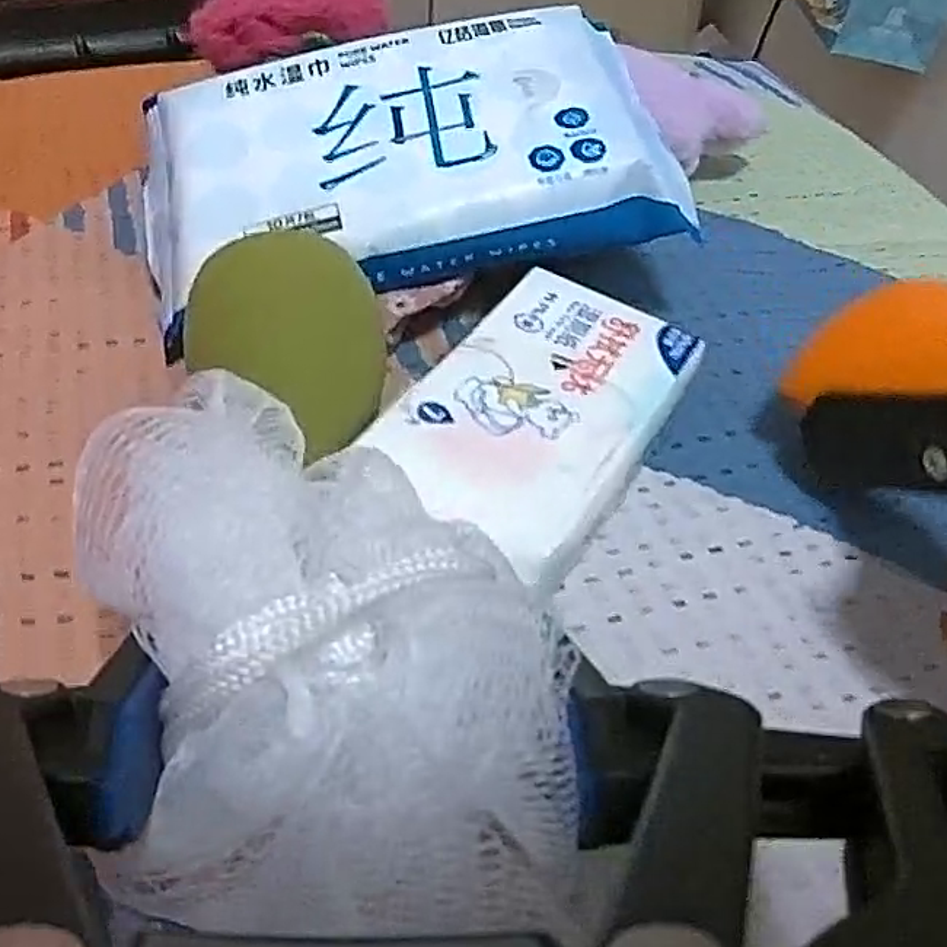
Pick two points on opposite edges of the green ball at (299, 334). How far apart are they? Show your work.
Real size ≈ 4.3 cm
Edge pixels: (204, 262), (379, 396)
Size in the image = √((379 - 204)² + (396 - 262)²) = 220 px
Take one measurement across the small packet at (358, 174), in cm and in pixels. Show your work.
Real size ≈ 12.4 cm
Edge pixels: (144, 221), (646, 112)
Size in the image = √((646 - 144)² + (221 - 112)²) = 514 px
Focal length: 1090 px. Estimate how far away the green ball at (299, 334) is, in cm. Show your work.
Depth = focal length · real size / size in the image = 1090 · 4.3 / 220 = 21.3 cm
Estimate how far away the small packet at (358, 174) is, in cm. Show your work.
Depth = focal length · real size / size in the image = 1090 · 12.4 / 514 = 26.3 cm
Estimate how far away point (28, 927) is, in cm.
6.1
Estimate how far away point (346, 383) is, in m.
0.200
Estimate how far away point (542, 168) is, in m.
0.235
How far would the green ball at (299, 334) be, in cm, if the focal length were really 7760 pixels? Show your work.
Depth = focal length · real size / size in the image = 7760 · 4.3 / 220 = 151.7 cm
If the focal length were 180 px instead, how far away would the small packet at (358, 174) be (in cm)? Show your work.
Depth = focal length · real size / size in the image = 180 · 12.4 / 514 = 4.3 cm
